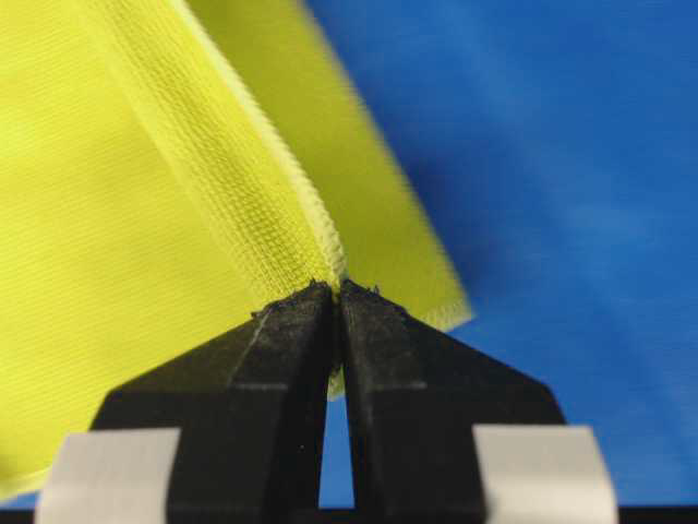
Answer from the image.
**What's the distance to point x=454, y=395 from the camera position, in centimeters? Return JSON.**
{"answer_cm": 8.6}

**How far from the camera would you say point x=158, y=453 is, in centimeters? Return JSON.**
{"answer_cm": 7.7}

**How far from the camera would you say point x=641, y=61 is, in centimeters? Return JSON.**
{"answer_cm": 25.2}

**Point x=561, y=273 farther than point x=457, y=483 by, in centimeters? Return JSON.**
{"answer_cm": 16.4}

